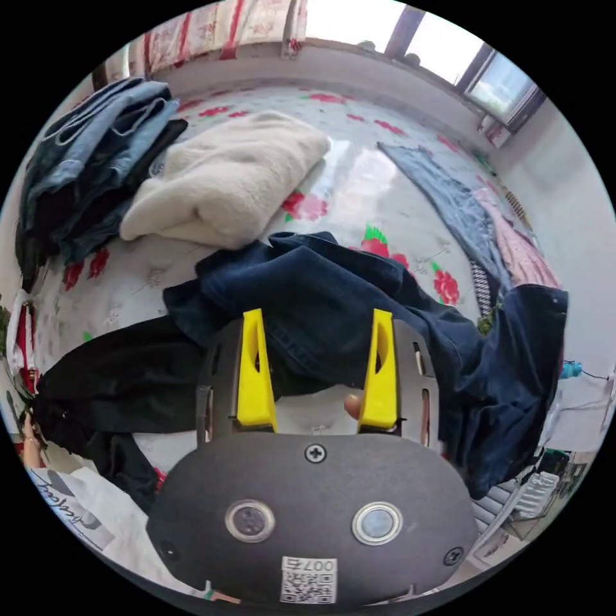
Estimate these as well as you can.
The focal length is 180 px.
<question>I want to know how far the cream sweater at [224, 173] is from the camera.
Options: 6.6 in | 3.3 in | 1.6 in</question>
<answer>6.6 in</answer>
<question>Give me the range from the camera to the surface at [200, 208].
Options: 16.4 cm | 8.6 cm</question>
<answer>16.4 cm</answer>
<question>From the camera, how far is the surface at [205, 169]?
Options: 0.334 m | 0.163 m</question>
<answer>0.163 m</answer>
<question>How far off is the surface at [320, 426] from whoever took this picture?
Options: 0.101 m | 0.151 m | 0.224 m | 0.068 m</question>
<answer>0.224 m</answer>
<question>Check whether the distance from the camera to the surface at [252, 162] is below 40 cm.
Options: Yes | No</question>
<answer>Yes</answer>
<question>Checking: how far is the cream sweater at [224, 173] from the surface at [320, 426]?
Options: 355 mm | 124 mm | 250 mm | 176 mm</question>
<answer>355 mm</answer>
